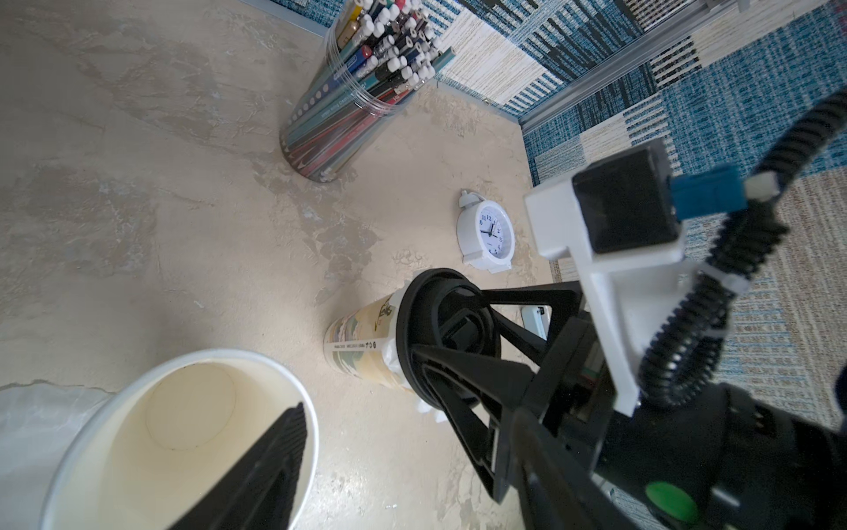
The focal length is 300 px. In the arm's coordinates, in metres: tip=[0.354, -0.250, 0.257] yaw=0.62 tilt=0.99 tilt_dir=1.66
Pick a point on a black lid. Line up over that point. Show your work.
Black lid: at (426, 312)
Spot straight below the gripper: (252, 388)
Error right in the picture ≈ 0.063 m
Error up in the picture ≈ 0.048 m
Picture right, in the arm's axes = (cos(yaw), sin(yaw)) = (cos(0.62), sin(0.62)) = (0.814, 0.581)
Picture up, in the arm's axes = (-sin(yaw), cos(yaw)) = (-0.581, 0.814)
Move = error right × picture right + error up × picture up = 0.063 × (0.814, 0.581) + 0.048 × (-0.581, 0.814) = (0.023, 0.076) m
Target = tip + move = (0.354, -0.250) + (0.023, 0.076) = (0.377, -0.174) m
Length of the move = √(0.023² + 0.076²) = 0.079 m
Already lined up (within 0.02 m)? 0.079 ≥ 0.02, so no
